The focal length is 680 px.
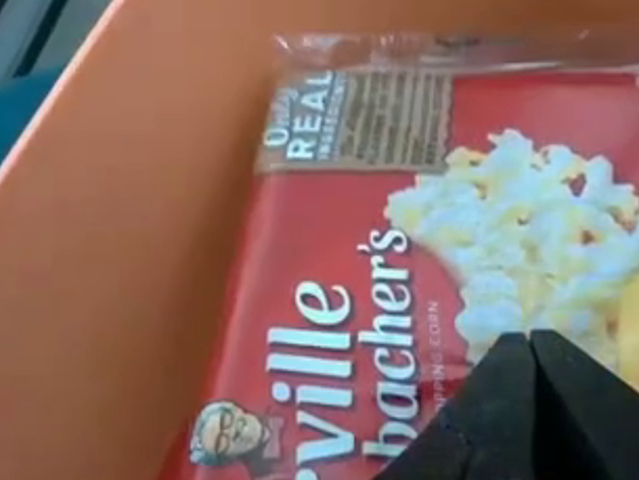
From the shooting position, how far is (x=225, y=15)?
0.15 meters

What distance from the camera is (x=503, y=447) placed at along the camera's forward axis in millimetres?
64

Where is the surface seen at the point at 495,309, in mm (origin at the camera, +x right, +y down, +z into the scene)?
(31, 12, 114)

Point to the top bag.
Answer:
[476, 219]

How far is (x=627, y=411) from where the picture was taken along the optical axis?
70 millimetres

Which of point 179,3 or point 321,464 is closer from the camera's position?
point 321,464

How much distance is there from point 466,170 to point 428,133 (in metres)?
0.01

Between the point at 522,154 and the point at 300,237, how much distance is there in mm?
45

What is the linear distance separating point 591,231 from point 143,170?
0.09 m

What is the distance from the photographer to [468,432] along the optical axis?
68 millimetres

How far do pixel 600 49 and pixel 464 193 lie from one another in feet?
0.14

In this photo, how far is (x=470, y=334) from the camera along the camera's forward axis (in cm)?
11.6

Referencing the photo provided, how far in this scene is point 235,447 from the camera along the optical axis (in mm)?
120

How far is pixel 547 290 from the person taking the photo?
109mm

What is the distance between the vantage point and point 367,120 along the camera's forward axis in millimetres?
141

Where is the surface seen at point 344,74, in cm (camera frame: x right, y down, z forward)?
(0.6, -3.6, 14.8)

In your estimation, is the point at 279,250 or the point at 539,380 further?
the point at 279,250

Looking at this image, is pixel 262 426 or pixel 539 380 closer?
pixel 539 380
